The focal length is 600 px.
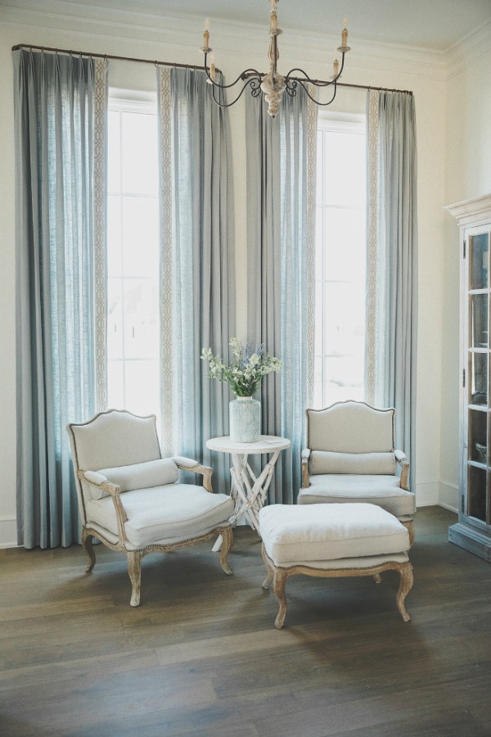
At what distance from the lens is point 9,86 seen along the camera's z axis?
13.2ft

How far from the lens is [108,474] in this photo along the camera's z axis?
381 cm

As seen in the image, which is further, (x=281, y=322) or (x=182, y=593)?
(x=281, y=322)

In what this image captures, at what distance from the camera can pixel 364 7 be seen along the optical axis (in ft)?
13.7

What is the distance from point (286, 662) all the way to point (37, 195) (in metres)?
3.19

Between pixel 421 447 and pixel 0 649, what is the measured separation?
3.59m

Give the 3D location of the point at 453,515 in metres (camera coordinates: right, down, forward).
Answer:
(1.69, 1.19, 4.91)

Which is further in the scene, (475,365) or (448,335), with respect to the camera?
(448,335)

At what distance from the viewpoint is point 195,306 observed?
14.4ft

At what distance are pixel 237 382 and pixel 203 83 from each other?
2.16 m

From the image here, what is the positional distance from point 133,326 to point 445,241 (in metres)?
2.67

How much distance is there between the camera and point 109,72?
166 inches

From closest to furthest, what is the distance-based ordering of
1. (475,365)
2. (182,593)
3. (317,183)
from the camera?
(182,593) < (475,365) < (317,183)

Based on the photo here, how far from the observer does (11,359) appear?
13.5ft

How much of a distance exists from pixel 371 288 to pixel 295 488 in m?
1.70

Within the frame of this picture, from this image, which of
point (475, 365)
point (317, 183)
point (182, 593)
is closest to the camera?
point (182, 593)

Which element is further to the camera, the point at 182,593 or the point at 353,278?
the point at 353,278

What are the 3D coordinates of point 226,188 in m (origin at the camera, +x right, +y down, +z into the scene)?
(-0.14, -1.31, 4.41)

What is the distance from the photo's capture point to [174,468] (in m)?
4.07

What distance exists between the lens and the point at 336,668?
2664mm

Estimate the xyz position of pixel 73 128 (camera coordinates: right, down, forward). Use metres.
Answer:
(-1.16, -1.62, 4.07)

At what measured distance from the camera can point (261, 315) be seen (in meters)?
4.55

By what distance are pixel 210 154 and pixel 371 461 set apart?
2.48m
